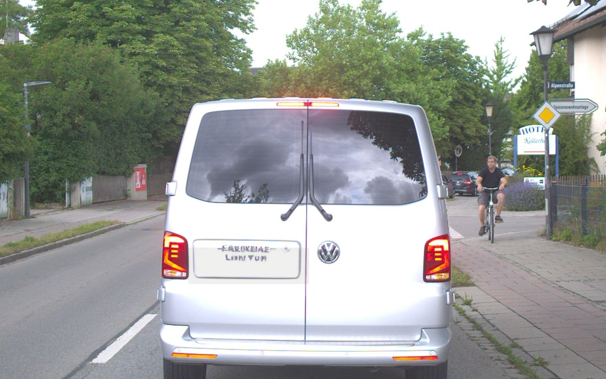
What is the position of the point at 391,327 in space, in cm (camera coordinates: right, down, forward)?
(52, 80, 683)

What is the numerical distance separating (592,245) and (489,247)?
1.87 metres

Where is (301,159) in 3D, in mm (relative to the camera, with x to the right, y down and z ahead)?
(-9, -175, 6891)

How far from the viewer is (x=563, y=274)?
16.0 meters

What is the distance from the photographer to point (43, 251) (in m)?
20.3

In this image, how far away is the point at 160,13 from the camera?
2065 inches

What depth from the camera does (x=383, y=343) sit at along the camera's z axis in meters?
6.85

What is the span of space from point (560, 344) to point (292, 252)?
3994 mm

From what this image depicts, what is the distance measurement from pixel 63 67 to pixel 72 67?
0.62 meters

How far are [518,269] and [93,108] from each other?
2498cm

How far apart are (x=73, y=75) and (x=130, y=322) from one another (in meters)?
28.7

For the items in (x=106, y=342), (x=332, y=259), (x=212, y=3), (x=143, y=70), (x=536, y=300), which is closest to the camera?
(x=332, y=259)

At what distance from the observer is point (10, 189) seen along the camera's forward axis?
97.5 ft

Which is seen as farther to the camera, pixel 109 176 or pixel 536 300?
pixel 109 176

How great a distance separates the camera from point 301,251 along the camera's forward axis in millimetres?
6868

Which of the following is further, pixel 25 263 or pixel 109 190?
pixel 109 190

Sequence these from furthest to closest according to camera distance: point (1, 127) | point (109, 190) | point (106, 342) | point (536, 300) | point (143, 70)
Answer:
point (143, 70), point (109, 190), point (1, 127), point (536, 300), point (106, 342)

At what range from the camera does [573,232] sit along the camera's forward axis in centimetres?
2172

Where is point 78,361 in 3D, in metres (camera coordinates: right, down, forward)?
(-1.78, 1.35, 9.23)

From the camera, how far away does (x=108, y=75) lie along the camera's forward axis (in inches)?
1551

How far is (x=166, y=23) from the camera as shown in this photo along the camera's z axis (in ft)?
170

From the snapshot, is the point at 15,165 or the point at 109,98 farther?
the point at 109,98

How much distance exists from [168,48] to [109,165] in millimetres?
9236
